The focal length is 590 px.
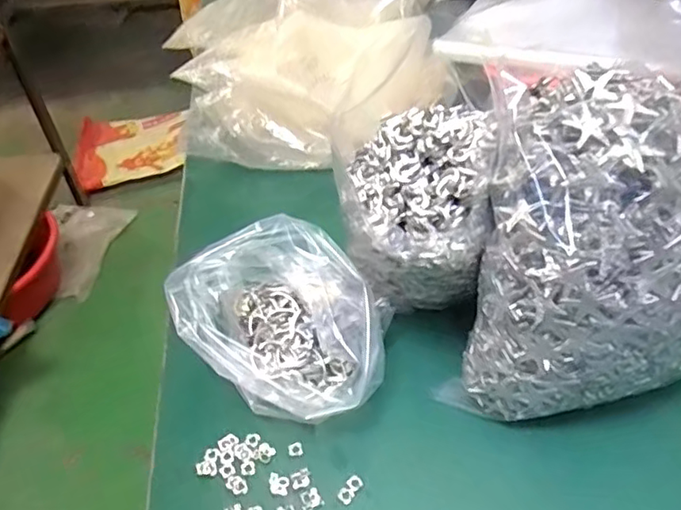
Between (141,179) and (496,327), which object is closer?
(496,327)

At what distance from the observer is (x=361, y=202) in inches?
16.85

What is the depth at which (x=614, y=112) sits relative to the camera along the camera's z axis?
338 mm

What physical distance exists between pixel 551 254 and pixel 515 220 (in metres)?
0.03

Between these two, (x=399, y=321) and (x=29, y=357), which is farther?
(x=29, y=357)

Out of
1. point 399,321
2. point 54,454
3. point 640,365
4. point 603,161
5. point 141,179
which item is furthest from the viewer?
point 141,179

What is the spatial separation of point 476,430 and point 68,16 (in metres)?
2.60

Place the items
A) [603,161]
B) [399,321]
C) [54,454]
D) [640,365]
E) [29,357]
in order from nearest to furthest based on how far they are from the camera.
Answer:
[603,161], [640,365], [399,321], [54,454], [29,357]

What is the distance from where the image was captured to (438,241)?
1.283ft

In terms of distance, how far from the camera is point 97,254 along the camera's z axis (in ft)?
5.45

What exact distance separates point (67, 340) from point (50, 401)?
17.6 centimetres

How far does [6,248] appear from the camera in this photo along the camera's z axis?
143.7cm

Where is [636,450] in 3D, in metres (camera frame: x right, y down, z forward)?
(0.209, 0.138, 0.419)

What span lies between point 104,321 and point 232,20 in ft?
2.76

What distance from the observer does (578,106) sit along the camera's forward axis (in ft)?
1.14

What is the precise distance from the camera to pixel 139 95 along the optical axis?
2116 millimetres

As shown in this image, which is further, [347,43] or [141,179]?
[141,179]

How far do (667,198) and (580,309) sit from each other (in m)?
0.08

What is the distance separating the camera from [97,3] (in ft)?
8.04

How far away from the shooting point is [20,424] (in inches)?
48.79

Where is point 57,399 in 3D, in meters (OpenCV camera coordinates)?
(-0.617, 0.315, 1.294)

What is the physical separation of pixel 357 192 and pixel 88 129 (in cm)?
189.0

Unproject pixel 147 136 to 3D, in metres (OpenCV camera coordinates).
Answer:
(-0.649, -0.399, 1.997)
